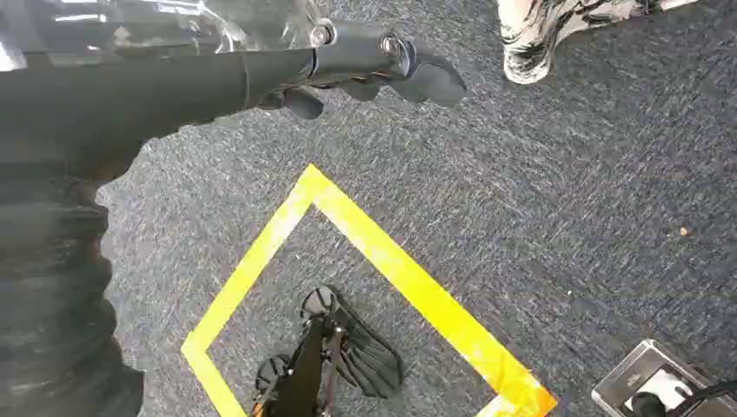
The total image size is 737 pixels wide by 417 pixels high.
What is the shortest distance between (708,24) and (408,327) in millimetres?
597

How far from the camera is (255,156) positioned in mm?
801

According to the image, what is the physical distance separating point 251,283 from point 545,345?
56.5 cm

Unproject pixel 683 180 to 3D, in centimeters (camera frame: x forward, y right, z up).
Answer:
(47.8, 40.1, 3.9)

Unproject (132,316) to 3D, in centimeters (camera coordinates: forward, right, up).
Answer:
(95.3, -62.6, -27.6)

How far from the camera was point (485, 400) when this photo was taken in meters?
0.56

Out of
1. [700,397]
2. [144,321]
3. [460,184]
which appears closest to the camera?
[700,397]

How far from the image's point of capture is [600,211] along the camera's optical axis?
511mm

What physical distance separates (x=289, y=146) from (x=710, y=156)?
26.52 inches

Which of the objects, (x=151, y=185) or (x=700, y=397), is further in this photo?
(x=151, y=185)

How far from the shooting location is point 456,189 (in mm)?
603

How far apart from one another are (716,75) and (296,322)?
75.3cm

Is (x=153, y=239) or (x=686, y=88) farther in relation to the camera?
(x=153, y=239)

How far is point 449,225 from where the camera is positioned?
60.2 centimetres

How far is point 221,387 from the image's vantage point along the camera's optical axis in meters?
0.80

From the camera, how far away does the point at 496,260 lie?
565 millimetres

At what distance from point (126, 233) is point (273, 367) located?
587mm

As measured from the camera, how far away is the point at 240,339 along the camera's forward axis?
78.5cm

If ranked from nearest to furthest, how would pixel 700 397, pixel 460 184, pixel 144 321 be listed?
1. pixel 700 397
2. pixel 460 184
3. pixel 144 321

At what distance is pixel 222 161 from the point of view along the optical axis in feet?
2.78

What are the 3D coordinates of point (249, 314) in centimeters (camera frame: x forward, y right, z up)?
(77.8, -26.2, -21.8)

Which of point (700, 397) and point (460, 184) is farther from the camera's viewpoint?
point (460, 184)

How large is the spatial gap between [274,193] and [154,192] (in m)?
0.40
